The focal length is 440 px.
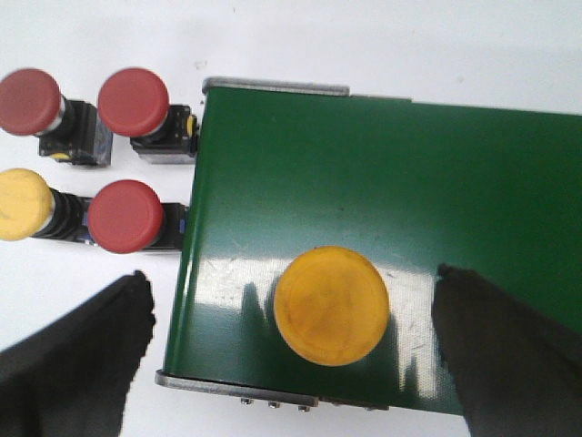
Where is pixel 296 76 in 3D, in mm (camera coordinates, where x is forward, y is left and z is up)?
(318, -4, 87)

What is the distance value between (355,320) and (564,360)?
89mm

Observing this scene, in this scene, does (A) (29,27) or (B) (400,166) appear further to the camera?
(A) (29,27)

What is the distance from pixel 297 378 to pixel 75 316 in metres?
0.147

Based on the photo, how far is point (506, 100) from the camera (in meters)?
0.303

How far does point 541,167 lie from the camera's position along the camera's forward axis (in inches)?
8.78

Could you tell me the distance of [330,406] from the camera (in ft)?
0.899

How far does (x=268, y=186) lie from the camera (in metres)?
0.231

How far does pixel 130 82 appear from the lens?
0.786 feet

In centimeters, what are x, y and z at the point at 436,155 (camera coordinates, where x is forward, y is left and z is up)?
(22.8, -7.4, 2.2)

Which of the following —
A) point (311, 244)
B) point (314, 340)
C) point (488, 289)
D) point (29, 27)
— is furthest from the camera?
point (29, 27)

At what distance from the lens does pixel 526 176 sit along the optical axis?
0.731ft

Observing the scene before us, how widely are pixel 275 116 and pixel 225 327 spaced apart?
111 millimetres

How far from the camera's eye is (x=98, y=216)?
0.228m

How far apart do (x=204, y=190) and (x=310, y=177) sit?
56mm

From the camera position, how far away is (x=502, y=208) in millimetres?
221

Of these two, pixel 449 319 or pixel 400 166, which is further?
pixel 400 166

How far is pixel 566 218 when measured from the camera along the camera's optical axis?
21.8 cm

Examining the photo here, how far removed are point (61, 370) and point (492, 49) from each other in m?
0.323

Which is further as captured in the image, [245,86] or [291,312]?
[245,86]

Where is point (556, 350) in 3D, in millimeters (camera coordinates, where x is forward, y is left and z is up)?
(71, -42, -24)

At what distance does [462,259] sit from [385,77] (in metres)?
0.149

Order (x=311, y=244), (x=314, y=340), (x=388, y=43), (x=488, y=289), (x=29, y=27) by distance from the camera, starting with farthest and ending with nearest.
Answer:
1. (x=29, y=27)
2. (x=388, y=43)
3. (x=311, y=244)
4. (x=314, y=340)
5. (x=488, y=289)
